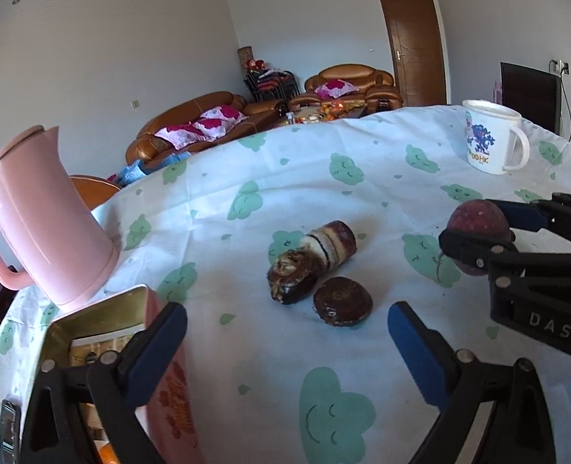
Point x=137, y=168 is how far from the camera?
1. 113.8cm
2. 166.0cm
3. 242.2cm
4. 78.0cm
1.
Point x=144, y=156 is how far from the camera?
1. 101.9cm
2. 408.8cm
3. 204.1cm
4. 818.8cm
3.
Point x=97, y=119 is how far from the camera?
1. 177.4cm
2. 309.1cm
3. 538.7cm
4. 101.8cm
1.
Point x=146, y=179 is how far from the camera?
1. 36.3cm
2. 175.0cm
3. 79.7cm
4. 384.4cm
1.
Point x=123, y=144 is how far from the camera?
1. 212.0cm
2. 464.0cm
1.
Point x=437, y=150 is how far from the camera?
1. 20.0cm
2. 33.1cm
2.
